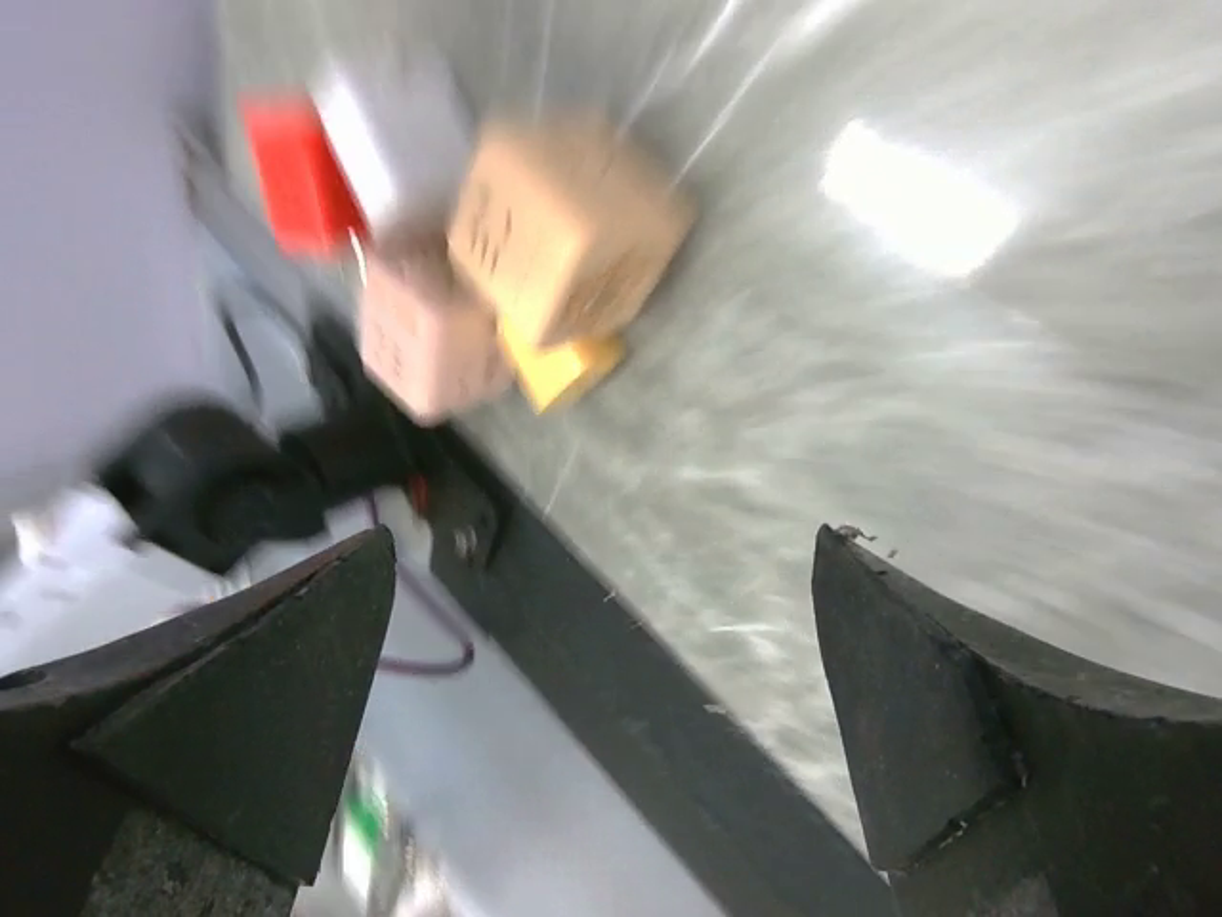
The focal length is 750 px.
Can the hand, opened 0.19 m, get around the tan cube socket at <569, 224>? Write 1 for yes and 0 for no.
1
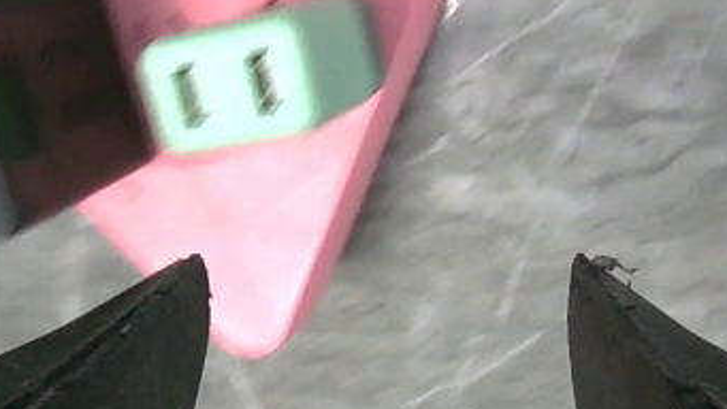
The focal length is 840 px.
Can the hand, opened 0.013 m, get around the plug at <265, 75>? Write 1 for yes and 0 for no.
0
